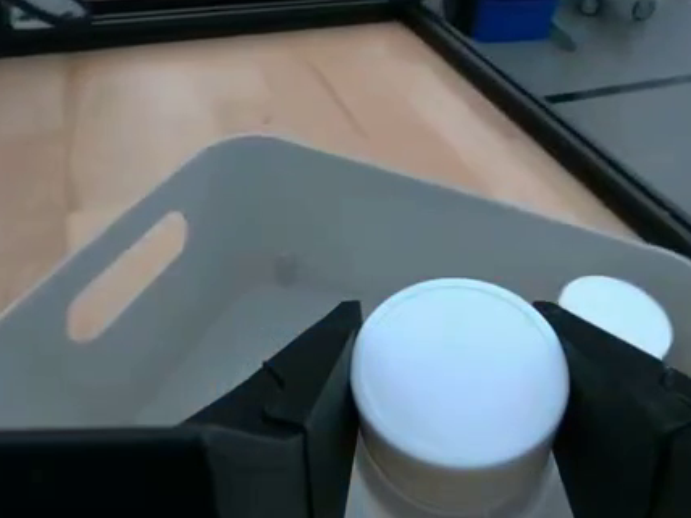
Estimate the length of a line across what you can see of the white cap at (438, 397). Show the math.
True size ≈ 3.1 cm
Endpoints: (354, 397), (567, 397)
Size in the image = 567 - 354 = 213 px
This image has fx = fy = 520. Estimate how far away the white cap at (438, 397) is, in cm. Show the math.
Distance from the camera = focal length × true size / size in the image = 520 × 3.1 / 213 = 7.6 cm
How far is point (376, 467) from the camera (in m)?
0.079
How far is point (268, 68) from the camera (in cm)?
42.5
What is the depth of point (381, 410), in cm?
7.4
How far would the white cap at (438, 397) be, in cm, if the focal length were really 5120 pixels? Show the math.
Distance from the camera = focal length × true size / size in the image = 5120 × 3.1 / 213 = 74.5 cm
